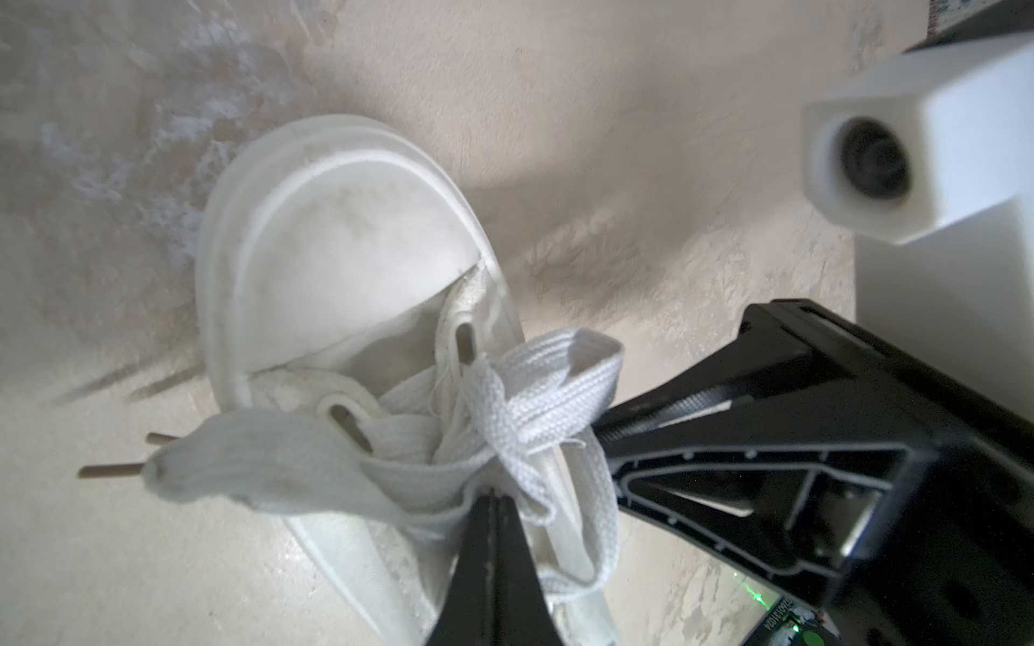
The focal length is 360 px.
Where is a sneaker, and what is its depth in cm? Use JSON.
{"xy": [389, 398], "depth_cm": 10.1}
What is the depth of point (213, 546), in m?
0.14
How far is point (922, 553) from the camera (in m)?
0.10
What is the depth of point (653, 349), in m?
0.22
